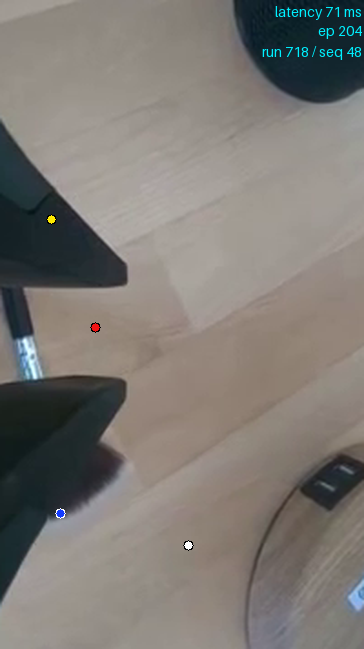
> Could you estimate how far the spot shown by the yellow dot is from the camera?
7.4 cm
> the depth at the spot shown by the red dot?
23.3 cm
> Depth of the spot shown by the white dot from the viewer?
26.0 cm
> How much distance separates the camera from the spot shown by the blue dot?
23.4 cm
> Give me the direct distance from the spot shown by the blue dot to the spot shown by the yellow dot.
18.3 cm
